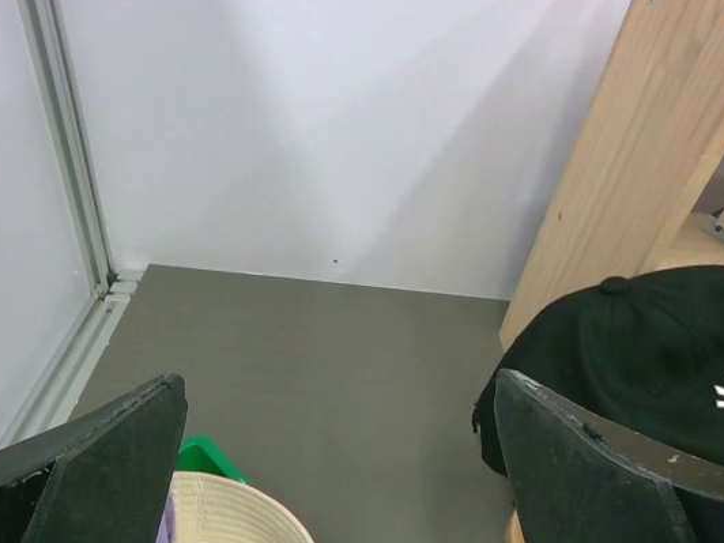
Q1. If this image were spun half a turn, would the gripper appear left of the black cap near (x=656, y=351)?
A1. no

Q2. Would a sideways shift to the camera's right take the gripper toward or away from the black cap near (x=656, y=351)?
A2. toward

